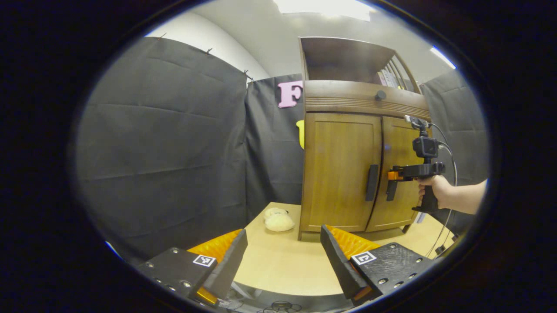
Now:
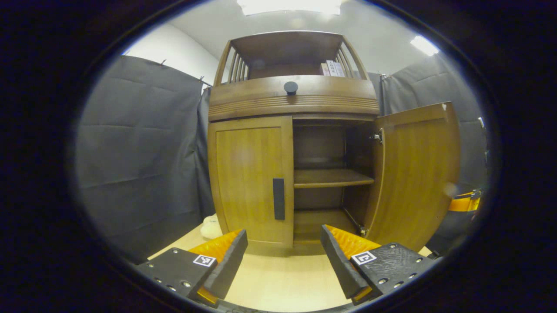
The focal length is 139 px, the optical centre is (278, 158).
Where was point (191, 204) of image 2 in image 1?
[238, 196]
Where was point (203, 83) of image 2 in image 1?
[247, 77]
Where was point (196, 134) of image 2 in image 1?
[245, 126]
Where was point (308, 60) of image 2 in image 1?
[365, 67]
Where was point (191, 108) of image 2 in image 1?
[239, 100]
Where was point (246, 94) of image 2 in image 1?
[343, 92]
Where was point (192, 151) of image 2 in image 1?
[241, 142]
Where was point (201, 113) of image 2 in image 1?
[249, 105]
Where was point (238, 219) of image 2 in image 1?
[325, 205]
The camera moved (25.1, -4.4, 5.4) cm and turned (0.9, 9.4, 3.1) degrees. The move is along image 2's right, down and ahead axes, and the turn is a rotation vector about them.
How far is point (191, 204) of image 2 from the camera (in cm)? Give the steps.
Same point in image 1: (238, 196)
Lens distortion: too large to triangulate
Depth by eye: about 99.8 cm
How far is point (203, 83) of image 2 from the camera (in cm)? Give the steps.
Same point in image 1: (247, 77)
Lens distortion: too large to triangulate
Depth by eye: about 124.6 cm
